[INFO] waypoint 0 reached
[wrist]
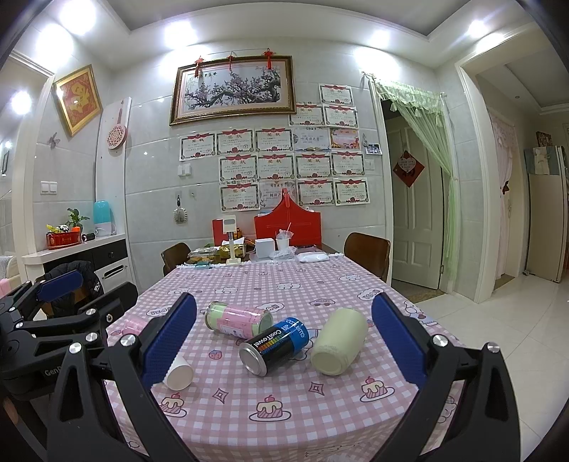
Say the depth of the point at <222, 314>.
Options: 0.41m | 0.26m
0.41m
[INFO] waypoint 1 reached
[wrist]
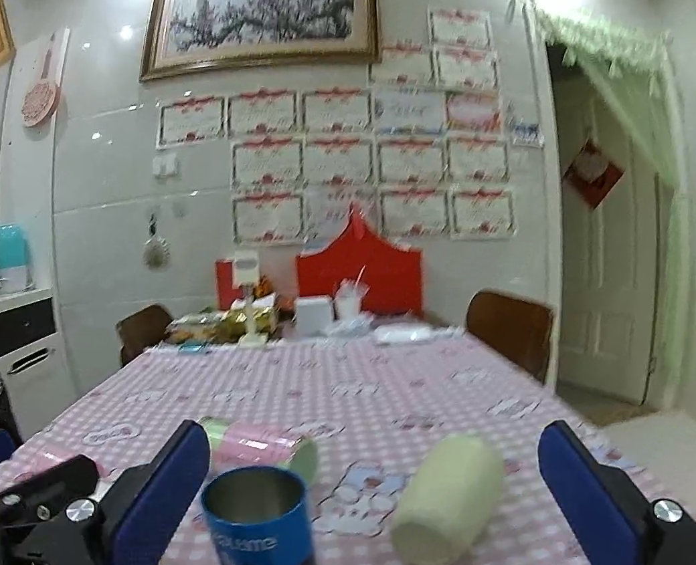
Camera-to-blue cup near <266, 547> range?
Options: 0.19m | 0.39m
0.19m
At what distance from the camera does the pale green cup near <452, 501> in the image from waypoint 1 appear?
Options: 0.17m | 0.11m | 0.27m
0.27m
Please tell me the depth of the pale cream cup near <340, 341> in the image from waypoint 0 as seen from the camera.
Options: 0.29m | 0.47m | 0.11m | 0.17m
0.29m
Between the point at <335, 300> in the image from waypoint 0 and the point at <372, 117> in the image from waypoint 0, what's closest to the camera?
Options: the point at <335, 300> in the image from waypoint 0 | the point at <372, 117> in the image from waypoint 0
the point at <335, 300> in the image from waypoint 0
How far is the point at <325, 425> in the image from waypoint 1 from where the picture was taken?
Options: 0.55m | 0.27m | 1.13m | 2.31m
0.55m
